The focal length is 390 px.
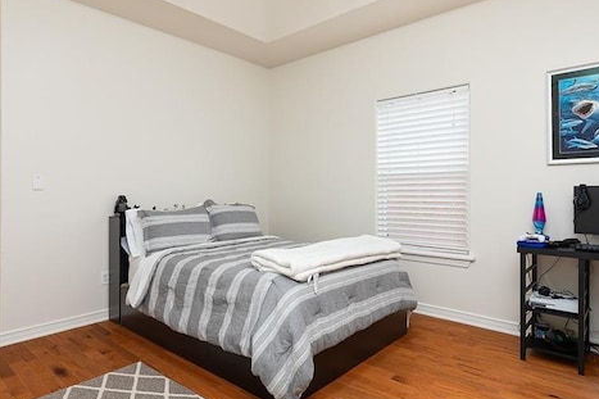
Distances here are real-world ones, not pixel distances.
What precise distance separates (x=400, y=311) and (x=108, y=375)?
2.07 meters

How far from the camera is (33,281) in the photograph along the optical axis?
323 centimetres

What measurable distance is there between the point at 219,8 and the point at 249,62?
4.01 feet

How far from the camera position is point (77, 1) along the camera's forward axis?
336 centimetres

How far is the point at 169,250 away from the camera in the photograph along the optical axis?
10.3 feet

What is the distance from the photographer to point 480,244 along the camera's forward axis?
132 inches

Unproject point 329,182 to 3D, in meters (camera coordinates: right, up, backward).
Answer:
(0.34, 0.20, -4.49)

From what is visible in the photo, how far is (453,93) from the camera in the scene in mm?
3480

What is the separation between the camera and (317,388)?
7.71 ft

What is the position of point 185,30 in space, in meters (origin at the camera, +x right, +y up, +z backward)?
(-1.18, 1.76, -3.95)

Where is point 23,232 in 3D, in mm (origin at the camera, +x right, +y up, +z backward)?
(-2191, -259, -3158)

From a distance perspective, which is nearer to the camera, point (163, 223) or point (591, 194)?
point (591, 194)

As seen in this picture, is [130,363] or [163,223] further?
[163,223]

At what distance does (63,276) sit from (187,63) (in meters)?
2.45

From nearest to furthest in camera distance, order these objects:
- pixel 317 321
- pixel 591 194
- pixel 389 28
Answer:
1. pixel 317 321
2. pixel 591 194
3. pixel 389 28

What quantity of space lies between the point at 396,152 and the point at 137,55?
2.76 metres

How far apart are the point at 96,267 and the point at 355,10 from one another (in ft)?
10.9

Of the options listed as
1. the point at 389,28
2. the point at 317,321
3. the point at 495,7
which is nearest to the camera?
the point at 317,321

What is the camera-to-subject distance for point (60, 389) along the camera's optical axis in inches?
93.9

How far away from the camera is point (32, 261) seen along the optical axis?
3.22 m

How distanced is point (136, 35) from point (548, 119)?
3.79 m

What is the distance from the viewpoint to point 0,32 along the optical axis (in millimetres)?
2976
